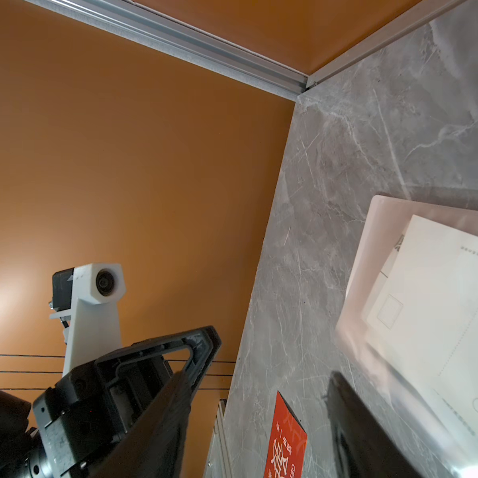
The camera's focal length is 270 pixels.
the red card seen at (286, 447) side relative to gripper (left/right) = right
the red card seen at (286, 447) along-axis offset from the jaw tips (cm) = 13.9
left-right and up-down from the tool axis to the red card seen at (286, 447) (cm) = right by 3.9, down by 31.0
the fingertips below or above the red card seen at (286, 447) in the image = above
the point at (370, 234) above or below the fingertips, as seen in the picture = above
